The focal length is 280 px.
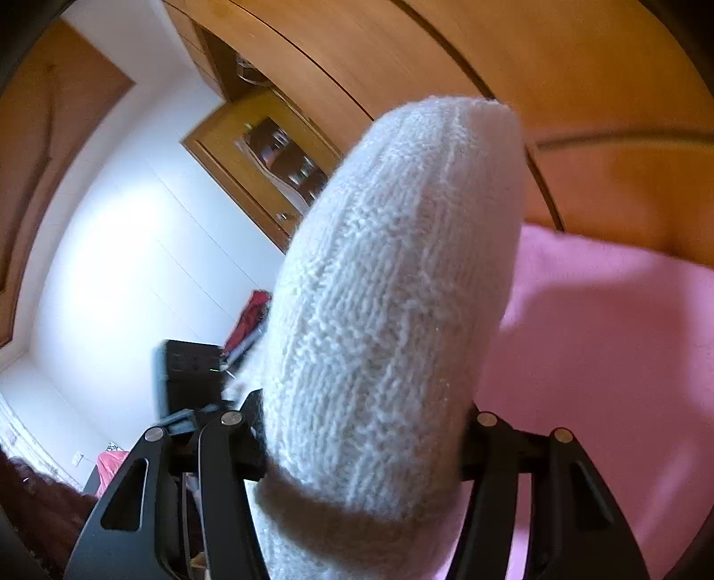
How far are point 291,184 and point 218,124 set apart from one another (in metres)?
0.789

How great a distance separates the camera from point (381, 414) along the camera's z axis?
66mm

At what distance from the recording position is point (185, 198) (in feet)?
5.603

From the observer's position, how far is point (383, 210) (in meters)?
0.077

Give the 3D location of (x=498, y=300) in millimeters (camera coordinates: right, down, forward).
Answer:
(47, 2, 80)

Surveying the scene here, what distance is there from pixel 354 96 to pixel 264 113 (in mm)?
1582

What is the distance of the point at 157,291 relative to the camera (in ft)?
5.745

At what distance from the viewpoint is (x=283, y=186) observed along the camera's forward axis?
1.833 meters

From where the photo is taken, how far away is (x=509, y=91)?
0.802ft

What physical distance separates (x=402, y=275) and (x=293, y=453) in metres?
0.059

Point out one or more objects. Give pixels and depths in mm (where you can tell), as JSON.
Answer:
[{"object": "pink bedspread", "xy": [603, 357]}, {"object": "white wall", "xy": [125, 277], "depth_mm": 1642}]

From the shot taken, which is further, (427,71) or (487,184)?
(427,71)

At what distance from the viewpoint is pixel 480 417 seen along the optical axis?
0.080 metres

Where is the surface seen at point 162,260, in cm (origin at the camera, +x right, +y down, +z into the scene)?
(-145.6, -26.8, 172.8)

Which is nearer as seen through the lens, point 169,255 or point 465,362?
point 465,362

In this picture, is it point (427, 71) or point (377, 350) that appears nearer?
point (377, 350)

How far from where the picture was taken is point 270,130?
1707 millimetres

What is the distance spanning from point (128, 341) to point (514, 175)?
101.50 inches
